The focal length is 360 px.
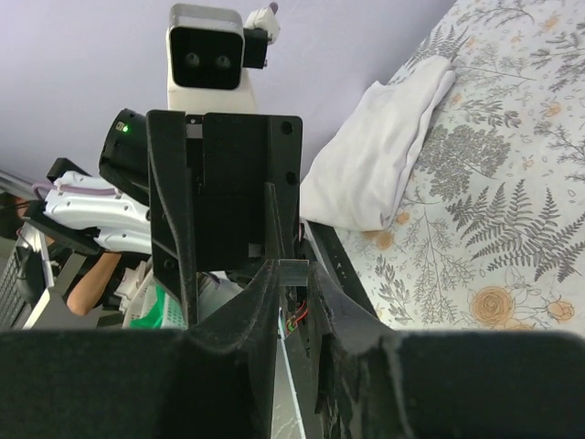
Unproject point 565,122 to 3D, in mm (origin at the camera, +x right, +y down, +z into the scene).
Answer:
(280, -105, 367)

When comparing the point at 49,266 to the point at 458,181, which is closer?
the point at 458,181

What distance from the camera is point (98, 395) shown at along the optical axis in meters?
0.030

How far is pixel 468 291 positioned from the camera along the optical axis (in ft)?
1.207

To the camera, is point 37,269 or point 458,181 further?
point 37,269

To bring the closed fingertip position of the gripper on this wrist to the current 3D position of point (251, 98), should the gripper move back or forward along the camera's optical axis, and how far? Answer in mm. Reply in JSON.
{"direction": "forward", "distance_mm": 86}

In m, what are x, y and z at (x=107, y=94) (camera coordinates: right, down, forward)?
(-0.340, -0.233, 0.640)

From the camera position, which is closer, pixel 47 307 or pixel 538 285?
pixel 538 285

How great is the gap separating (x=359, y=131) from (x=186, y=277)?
549 millimetres

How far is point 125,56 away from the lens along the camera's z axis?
611 millimetres

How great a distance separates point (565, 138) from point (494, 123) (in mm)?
92

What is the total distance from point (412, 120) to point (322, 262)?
261 mm

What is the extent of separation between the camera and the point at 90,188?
0.417 metres

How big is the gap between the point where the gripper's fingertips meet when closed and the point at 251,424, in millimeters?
84

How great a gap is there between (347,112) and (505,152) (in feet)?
1.320

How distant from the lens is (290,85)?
0.701 m

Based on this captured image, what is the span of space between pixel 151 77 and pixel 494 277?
0.625 metres

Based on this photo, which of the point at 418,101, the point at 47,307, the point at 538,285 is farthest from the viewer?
the point at 47,307

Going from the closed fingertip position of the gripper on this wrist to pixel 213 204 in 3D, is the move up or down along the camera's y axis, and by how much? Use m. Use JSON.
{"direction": "up", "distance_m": 0.031}

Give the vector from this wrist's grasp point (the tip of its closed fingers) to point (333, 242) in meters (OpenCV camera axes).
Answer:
(0.062, 0.013, 0.440)

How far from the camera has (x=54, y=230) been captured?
0.454 meters

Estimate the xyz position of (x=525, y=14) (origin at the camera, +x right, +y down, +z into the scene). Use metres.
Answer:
(0.310, -0.283, 0.478)

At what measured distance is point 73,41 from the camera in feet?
1.915

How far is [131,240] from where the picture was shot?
48.6 centimetres

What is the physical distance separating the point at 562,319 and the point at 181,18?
357mm

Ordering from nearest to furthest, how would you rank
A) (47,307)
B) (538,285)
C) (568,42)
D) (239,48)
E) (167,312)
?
(239,48), (538,285), (568,42), (47,307), (167,312)

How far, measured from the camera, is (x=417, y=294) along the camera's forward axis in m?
0.414
